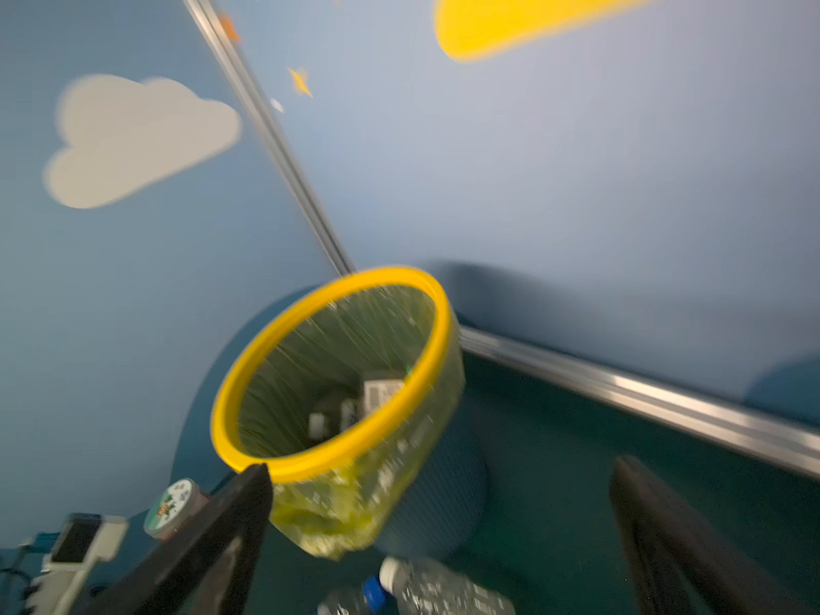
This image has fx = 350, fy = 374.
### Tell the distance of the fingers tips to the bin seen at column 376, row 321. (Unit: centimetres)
41.0 cm

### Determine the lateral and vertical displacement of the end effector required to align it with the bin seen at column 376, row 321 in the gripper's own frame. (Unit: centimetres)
left 7.0 cm, down 18.4 cm

